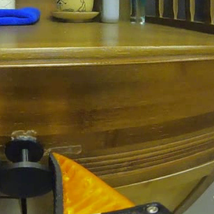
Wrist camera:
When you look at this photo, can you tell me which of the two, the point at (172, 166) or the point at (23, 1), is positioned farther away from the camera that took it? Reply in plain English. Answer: The point at (23, 1) is the farther one.
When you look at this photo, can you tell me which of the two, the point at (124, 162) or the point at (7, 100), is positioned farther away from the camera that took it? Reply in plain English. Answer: The point at (124, 162) is the farther one.
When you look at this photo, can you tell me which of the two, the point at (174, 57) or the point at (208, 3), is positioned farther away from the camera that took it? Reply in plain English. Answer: The point at (208, 3) is the farther one.
